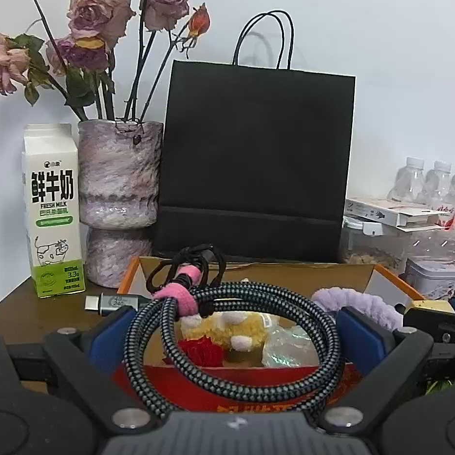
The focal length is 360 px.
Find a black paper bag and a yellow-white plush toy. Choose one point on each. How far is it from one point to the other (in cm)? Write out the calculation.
Black paper bag: at (257, 144), depth: about 47.9 cm
Yellow-white plush toy: at (230, 329), depth: about 33.3 cm
Offset in the image plane: about 20.7 cm
Depth offset = 47.9 - 33.3 = 14.6 cm
Total distance = sqrt(offset in the image plane^2 + depth offset^2) = sqrt(20.7^2 + 14.6^2) = 25.3 cm
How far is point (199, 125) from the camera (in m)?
0.472
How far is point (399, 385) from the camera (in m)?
0.069
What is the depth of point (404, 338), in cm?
10.1
